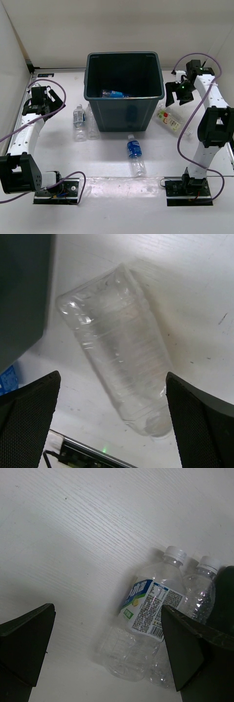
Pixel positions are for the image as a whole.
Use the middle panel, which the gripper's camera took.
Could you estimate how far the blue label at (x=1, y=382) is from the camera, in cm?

32.6 centimetres.

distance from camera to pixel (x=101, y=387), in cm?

33.0 centimetres.

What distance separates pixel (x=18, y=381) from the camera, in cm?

38.5 centimetres.

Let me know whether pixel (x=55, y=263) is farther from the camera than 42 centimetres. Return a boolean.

False

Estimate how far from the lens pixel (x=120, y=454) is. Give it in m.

0.414 metres.

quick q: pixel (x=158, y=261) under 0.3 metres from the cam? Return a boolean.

True

